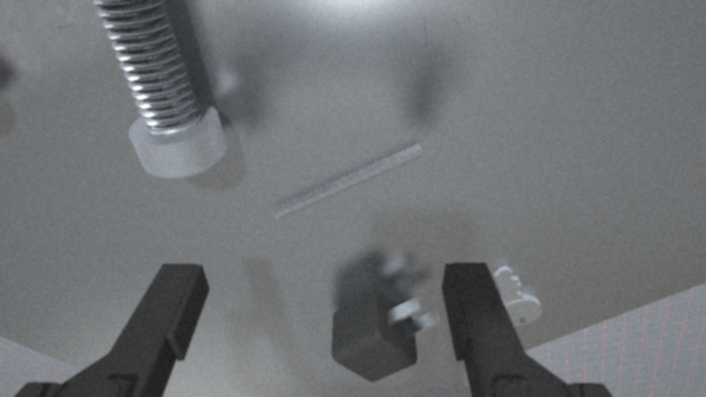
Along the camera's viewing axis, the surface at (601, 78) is 0.127 m out.
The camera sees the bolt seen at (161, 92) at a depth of 0.111 m.
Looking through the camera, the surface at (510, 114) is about 0.134 m away.
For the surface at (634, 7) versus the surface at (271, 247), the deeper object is the surface at (271, 247).
